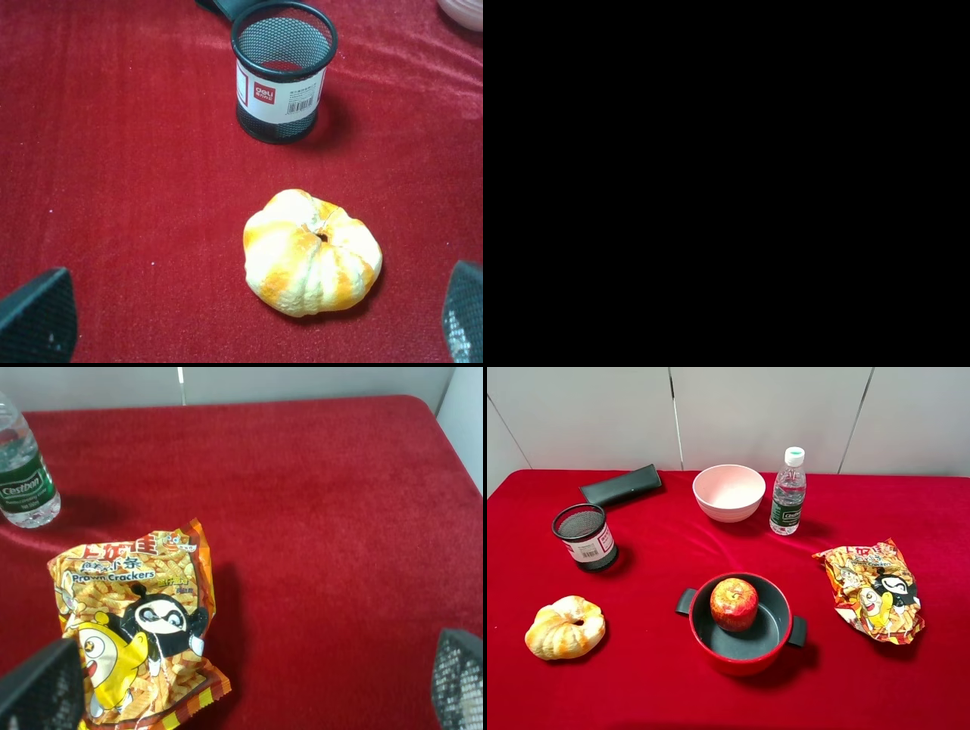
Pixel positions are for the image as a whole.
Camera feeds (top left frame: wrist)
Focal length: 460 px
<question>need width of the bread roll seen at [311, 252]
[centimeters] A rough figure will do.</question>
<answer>11cm.</answer>
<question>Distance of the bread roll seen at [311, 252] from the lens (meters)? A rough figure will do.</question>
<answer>0.34m.</answer>
